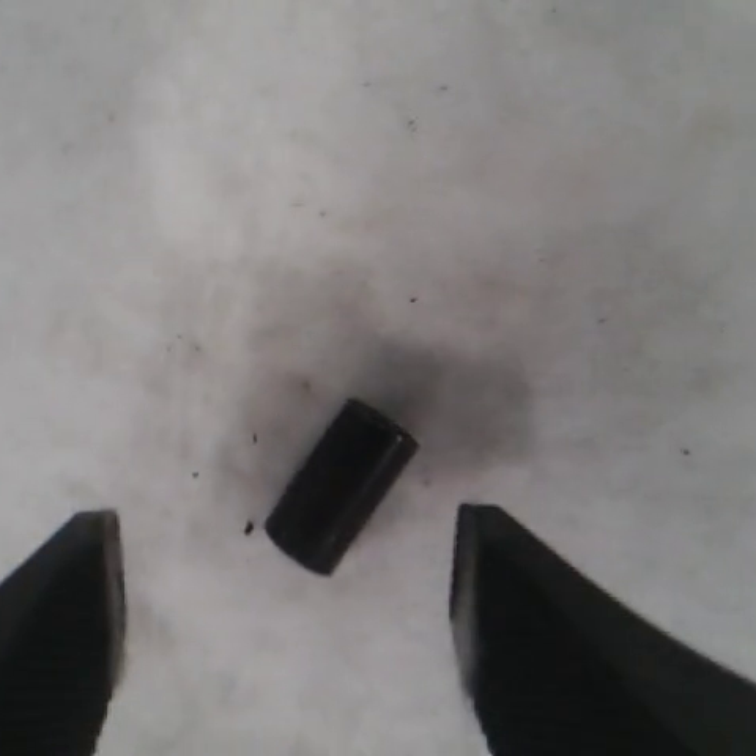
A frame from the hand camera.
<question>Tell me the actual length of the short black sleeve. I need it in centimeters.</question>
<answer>3 cm.</answer>
